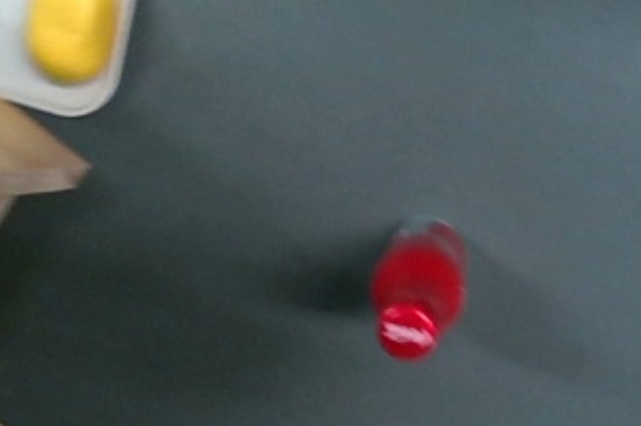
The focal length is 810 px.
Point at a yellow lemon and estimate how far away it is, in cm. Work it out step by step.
Pixel: (74, 3)
Edge pixels: (29, 13), (116, 21)
Apparent size = √((116 - 29)² + (21 - 13)²) = 87 px
Physical size ≈ 5.3 cm
Depth = focal length · physical size / apparent size = 810 · 5.3 / 87 = 49.3 cm
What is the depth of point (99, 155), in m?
0.571
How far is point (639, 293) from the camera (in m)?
0.553
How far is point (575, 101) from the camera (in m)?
0.531
